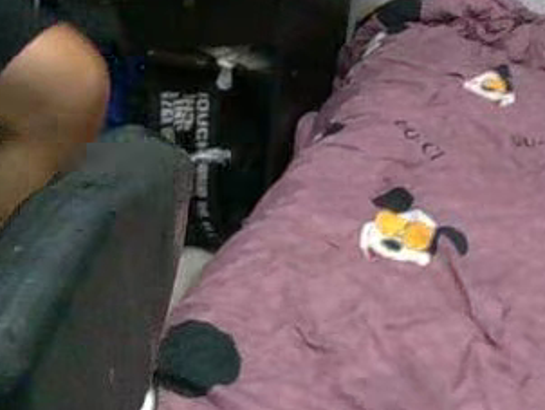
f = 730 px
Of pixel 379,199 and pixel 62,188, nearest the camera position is pixel 62,188.
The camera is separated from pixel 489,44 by 50.5 in.
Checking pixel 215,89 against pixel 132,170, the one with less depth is pixel 132,170.
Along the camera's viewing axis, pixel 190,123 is 52.1 in out.
